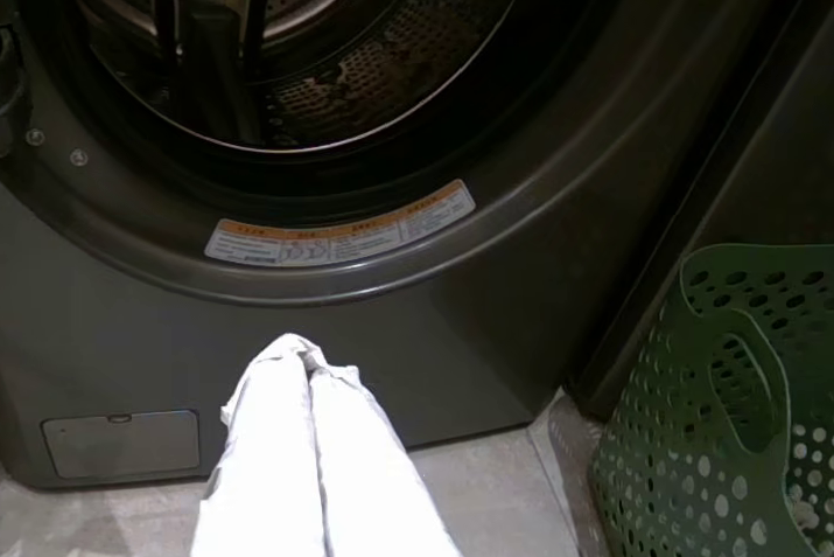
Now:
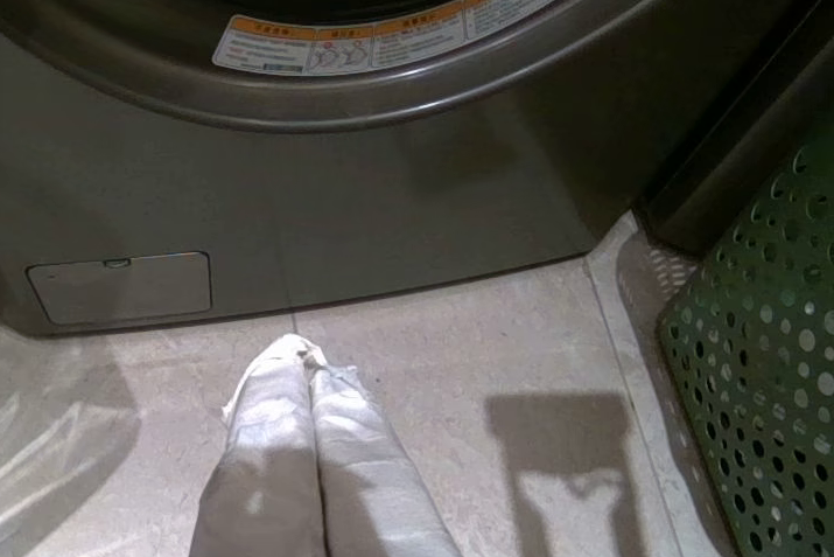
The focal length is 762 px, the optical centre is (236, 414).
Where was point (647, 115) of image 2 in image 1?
[554, 302]
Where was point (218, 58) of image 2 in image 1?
[209, 251]
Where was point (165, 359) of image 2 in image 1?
[156, 512]
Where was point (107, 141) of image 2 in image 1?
[120, 311]
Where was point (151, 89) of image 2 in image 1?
[156, 271]
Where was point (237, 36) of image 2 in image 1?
[224, 235]
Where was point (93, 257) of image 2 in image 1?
[100, 412]
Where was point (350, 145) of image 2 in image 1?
[315, 320]
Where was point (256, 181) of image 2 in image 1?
[238, 348]
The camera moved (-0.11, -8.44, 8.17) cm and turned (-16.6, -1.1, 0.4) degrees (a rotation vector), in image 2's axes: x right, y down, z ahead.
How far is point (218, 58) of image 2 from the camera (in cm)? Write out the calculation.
Same point in image 1: (209, 251)
Lens distortion: small
Corrected for the turn = (209, 251) rotated by (16.6, 1.1, -0.4) degrees = (219, -2)
Parallax in y = -2 − 58 = -60 px
Pixels from centre = -2 − 414 = -416 px
Depth = (focal length × move down − pixels from centre × move ahead) ÷ parallax = (762 × (-8.44) − (-416) × 8.17) ÷ (-60) = (-6431.28 − (-3398.72)) ÷ (-60) = -3032.56 ÷ (-60) = 50.5 cm
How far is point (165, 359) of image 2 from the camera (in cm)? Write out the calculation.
Same point in image 1: (156, 512)
Lens distortion: small
Corrected for the turn = (156, 512) rotated by (16.6, 1.1, -0.4) degrees = (170, 290)
Parallax in y = 290 − 359 = -69 px
Pixels from centre = 290 − 414 = -124 px
Depth = (focal length × move down − pixels from centre × move ahead) ÷ parallax = (762 × (-8.44) − (-124) × 8.17) ÷ (-69) = (-6431.28 − (-1013.08)) ÷ (-69) = -5418.2 ÷ (-69) = 78.5 cm
